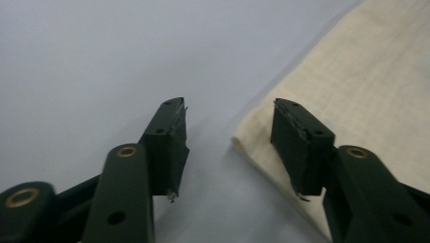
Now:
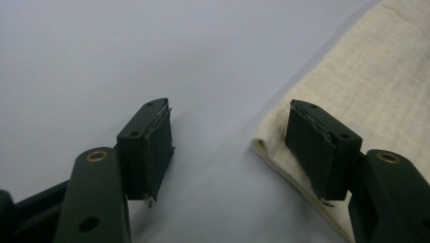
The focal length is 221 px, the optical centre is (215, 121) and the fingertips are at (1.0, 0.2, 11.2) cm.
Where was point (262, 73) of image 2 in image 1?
[251, 74]
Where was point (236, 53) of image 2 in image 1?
[228, 54]
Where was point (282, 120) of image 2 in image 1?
[261, 119]
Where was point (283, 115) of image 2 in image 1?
[263, 114]
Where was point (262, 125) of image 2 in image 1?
[240, 124]
